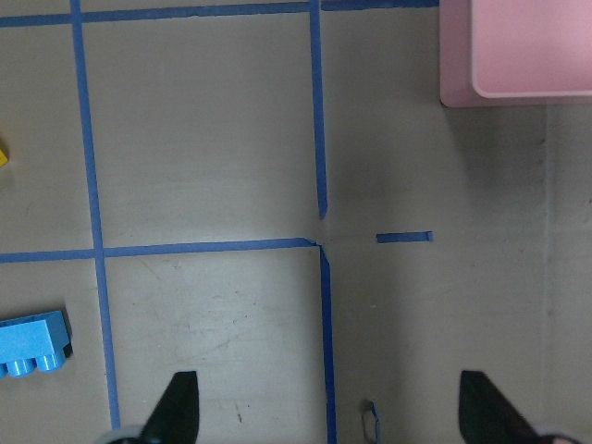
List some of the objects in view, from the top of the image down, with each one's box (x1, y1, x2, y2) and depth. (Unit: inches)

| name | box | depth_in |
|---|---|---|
| pink plastic bin | [440, 0, 592, 107] | 17.2 |
| blue toy block | [0, 311, 69, 378] | 17.1 |

